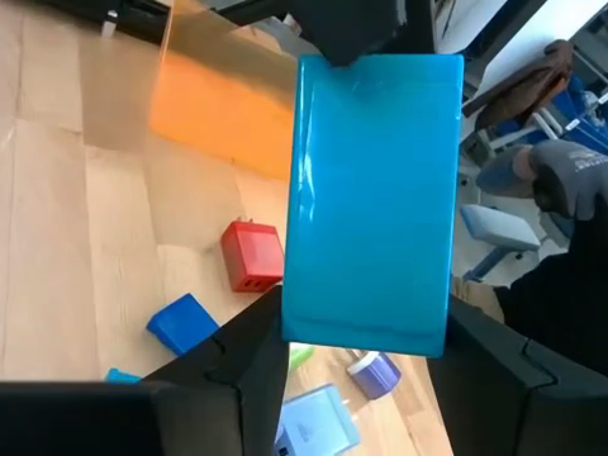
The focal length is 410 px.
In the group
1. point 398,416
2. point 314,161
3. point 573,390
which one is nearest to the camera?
point 573,390

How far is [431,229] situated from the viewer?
3.22 inches

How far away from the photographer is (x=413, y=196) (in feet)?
0.271

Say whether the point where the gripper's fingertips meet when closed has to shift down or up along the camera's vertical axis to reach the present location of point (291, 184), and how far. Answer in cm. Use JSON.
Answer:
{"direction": "up", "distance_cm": 2.9}

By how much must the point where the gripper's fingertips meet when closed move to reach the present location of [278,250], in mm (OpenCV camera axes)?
(-36, -1, 249)

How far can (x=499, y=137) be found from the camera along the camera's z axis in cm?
298.0

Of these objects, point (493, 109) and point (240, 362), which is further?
point (493, 109)

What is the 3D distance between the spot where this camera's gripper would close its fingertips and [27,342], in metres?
0.218

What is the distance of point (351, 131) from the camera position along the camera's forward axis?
0.085 meters

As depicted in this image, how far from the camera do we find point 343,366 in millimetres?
355

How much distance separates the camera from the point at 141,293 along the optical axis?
0.964ft

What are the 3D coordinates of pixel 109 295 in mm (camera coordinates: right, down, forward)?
(-132, 46, 280)

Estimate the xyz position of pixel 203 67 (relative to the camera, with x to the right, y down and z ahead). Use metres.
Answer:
(-0.131, -0.208, 0.537)

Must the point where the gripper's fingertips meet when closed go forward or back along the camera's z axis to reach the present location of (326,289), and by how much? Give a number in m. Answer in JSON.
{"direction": "back", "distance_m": 0.023}

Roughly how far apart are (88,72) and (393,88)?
41.9 centimetres

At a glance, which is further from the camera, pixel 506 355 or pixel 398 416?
pixel 398 416

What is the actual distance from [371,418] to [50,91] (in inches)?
15.57

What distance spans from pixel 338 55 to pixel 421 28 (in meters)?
0.054

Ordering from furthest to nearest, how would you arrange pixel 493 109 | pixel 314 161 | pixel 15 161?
pixel 493 109
pixel 15 161
pixel 314 161

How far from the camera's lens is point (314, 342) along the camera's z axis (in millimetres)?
86

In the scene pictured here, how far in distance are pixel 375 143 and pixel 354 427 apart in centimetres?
26.0

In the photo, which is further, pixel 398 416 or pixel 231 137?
pixel 231 137

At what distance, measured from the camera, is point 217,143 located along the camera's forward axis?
1.387 feet

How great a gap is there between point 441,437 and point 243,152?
0.337 meters

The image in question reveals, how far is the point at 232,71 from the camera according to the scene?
1.812ft

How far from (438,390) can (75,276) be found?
0.259 meters

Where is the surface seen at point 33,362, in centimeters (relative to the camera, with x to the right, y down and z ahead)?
(-15.2, 7.6, 23.1)
